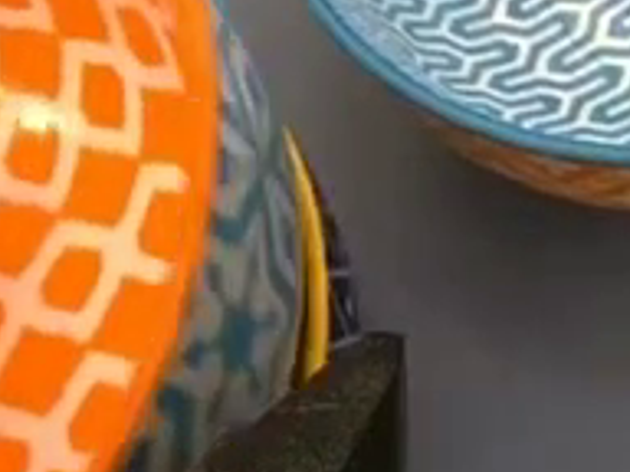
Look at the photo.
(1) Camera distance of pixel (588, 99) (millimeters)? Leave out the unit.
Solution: 169
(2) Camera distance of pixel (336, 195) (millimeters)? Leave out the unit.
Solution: 201
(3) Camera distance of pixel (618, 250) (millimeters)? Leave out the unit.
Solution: 178
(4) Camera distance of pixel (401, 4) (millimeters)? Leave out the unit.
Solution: 175
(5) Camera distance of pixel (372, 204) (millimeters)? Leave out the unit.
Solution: 198
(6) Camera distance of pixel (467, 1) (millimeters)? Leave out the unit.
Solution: 178
